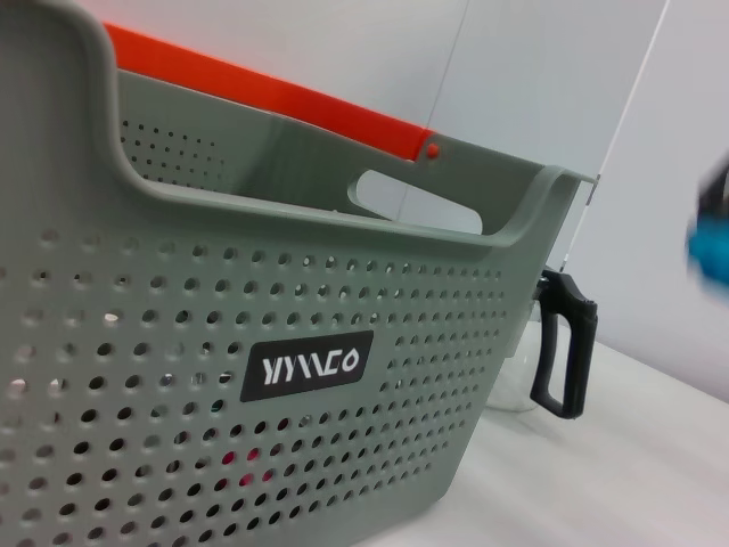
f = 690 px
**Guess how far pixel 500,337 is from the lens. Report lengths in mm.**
349 millimetres

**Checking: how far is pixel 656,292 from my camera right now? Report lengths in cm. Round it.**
89 centimetres

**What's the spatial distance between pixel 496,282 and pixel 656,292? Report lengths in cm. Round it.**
65 centimetres

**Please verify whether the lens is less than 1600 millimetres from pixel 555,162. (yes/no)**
yes

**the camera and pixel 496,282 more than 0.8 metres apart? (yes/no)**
no

